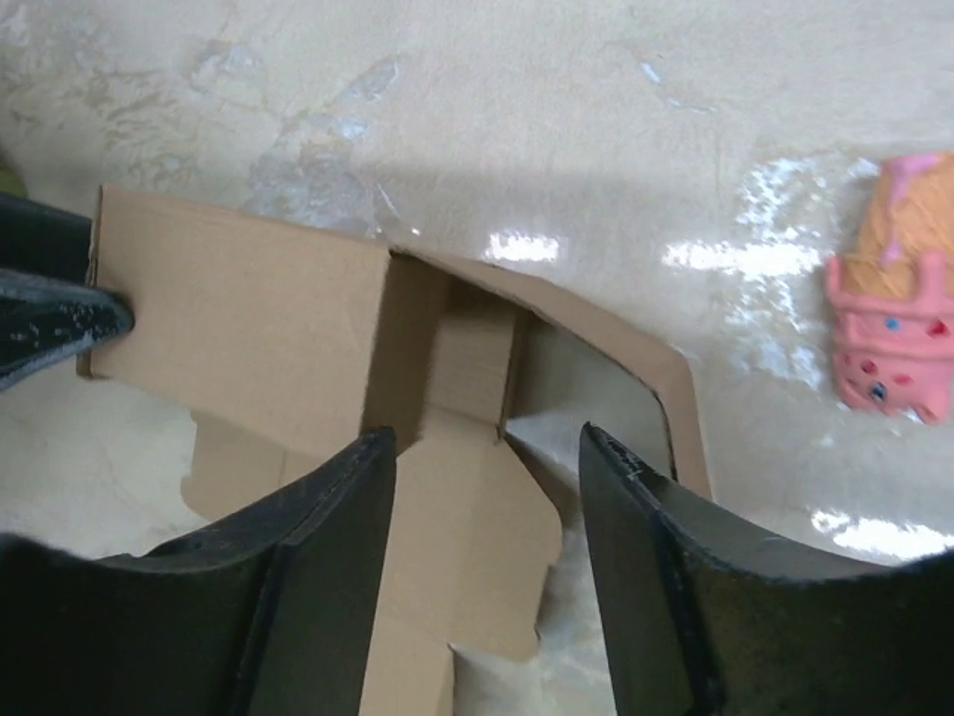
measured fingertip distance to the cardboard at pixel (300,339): 5.2 centimetres
